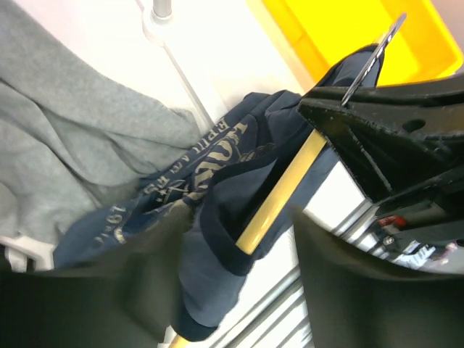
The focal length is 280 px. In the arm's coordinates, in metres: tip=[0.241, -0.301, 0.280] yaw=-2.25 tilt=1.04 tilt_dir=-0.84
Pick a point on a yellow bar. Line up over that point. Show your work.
Yellow bar: pixel (268, 212)
Where the gripper would land: (191, 215)
Error right in the image ≈ 0.026 m
Error up in the image ≈ -0.001 m
Image right, in the arm's axes = (cos(yaw), sin(yaw)) = (cos(-2.25), sin(-2.25)) = (-0.628, -0.778)
Image up, in the arm's axes = (-sin(yaw), cos(yaw)) = (0.778, -0.628)
Move = error right · image right + error up · image up = 0.026 · (-0.628, -0.778) + (-0.001) · (0.778, -0.628) = (-0.017, -0.020) m
Goal = tip + move = (0.241, -0.301) + (-0.017, -0.020) = (0.224, -0.321) m
Distance to move = √((-0.017)² + (-0.020)²) = 0.026 m
Lined up to begin with (within 0.02 m)? 0.026 ≥ 0.02, so no
